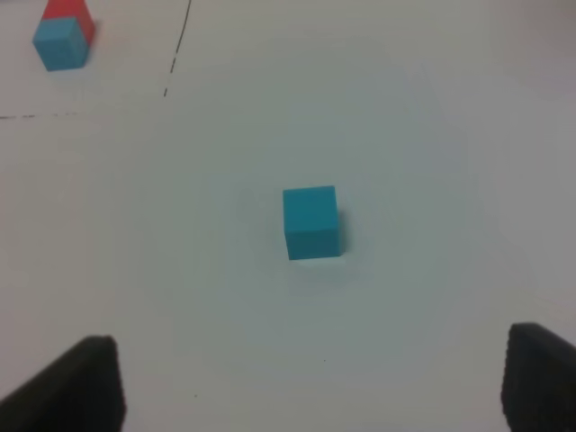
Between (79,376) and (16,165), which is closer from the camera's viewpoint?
(79,376)

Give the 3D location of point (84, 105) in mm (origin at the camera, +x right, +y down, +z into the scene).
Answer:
(-212, -115, 570)

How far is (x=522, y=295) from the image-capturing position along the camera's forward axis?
402 millimetres

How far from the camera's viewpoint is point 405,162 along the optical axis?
1.621 ft

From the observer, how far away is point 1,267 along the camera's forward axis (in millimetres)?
449

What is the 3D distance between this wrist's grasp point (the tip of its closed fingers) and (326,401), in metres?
0.264

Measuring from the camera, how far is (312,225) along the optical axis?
0.406 metres

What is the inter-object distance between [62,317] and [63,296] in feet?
0.060

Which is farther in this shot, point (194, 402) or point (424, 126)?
point (424, 126)

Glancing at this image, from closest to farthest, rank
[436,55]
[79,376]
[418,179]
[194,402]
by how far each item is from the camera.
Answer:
[79,376] < [194,402] < [418,179] < [436,55]

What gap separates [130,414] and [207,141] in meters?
0.260

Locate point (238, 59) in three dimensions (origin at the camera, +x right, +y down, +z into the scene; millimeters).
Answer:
(-57, -173, 606)

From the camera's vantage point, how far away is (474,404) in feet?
1.172

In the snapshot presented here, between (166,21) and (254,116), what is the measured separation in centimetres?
20.8

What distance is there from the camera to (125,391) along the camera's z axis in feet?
1.246

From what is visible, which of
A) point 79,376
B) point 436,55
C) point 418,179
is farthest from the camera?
point 436,55

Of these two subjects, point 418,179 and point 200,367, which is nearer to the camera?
point 200,367

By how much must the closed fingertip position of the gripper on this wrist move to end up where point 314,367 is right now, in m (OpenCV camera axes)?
(0.015, 0.075, 0.261)

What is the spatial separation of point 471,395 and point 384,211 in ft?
0.531

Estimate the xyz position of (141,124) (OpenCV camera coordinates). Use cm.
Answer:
(-14.8, -9.2, 54.9)

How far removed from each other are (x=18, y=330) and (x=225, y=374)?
0.532 feet

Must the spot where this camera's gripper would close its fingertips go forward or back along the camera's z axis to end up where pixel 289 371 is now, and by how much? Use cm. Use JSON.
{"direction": "forward", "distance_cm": 26.1}

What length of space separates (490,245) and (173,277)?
25.1 cm

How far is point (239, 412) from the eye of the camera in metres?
0.366

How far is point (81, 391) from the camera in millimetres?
101

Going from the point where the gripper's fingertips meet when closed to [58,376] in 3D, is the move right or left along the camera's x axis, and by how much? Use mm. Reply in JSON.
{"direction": "left", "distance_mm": 43}

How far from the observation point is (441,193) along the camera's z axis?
46.8cm
